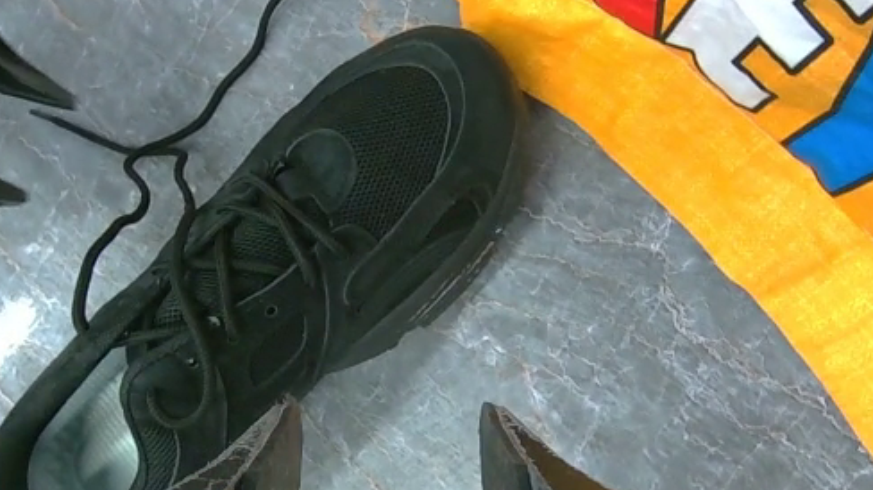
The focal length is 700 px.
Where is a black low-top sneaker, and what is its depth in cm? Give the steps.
Position in the image: (364, 211)
Endpoints: (20, 399), (514, 85)
Size in the image = √((514 − 20)² + (399 − 85)²) = 585 px
True size ≈ 21.8 cm
Distance = focal length × true size / size in the image = 700 × 21.8 / 585 = 26.1 cm
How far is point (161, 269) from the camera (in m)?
0.241
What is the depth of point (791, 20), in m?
0.200
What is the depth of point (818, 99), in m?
0.211
